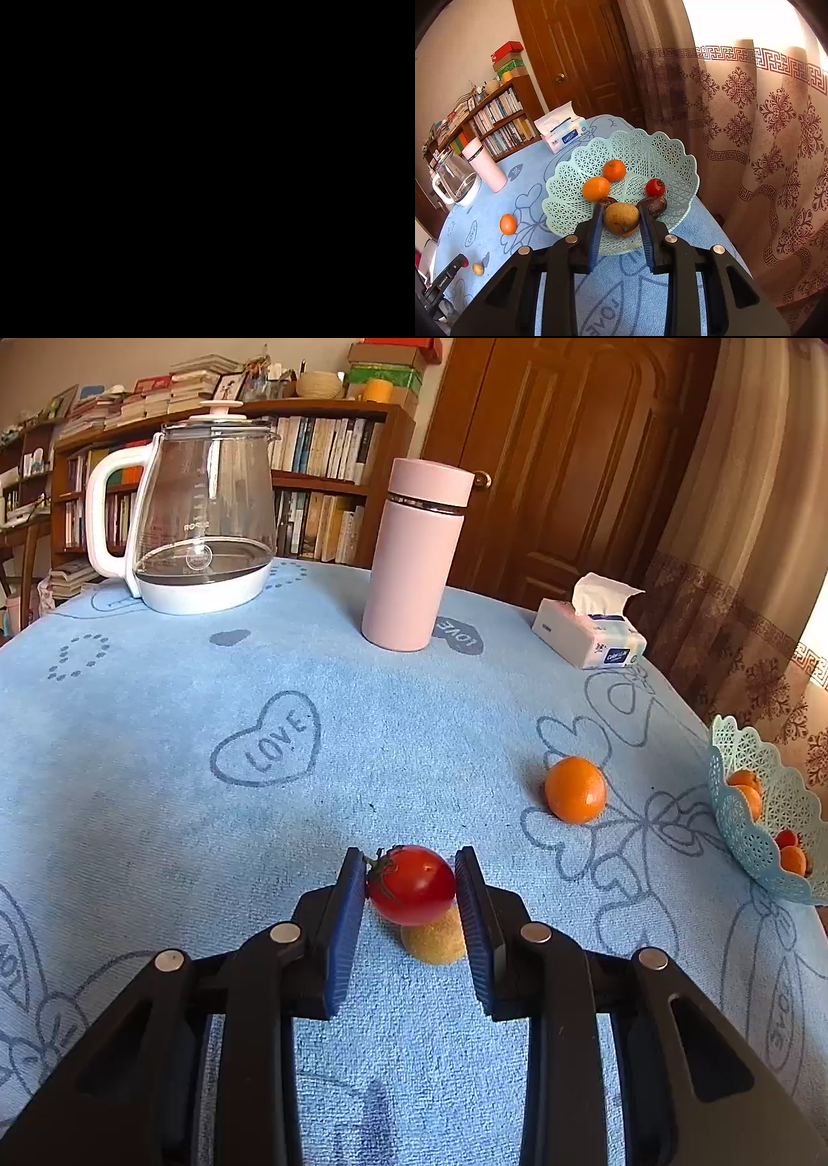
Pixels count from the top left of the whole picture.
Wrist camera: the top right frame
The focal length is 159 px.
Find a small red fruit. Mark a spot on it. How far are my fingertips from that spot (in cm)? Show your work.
Where the fingertips would meet: pixel (621, 213), depth ≈ 12.9 cm
Small red fruit: pixel (655, 188), depth ≈ 21.2 cm
Forward = object depth − fingertip depth = 21.2 − 12.9 = 8.3 cm
Right of the fingertips ≈ 4.7 cm
Down from the fingertips ≈ -1.2 cm
Total distance = √(forward² + right² + down²) = √(8.3² + 4.7² + (-1.2)²) = 9.6 cm
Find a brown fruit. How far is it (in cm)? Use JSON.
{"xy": [620, 219], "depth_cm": 10.7}
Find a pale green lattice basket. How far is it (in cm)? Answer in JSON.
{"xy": [642, 153], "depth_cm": 27.8}
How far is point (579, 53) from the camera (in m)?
0.943
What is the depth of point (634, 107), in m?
1.246
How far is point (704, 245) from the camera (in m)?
0.152
